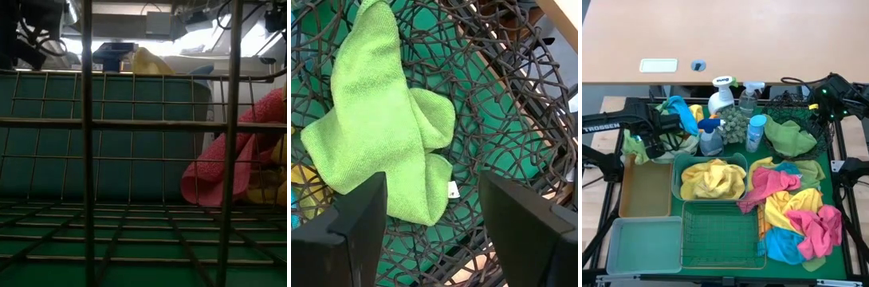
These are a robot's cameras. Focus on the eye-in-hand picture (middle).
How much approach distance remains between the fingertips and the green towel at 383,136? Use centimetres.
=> Approx. 14.8 cm
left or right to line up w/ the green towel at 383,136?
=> Left
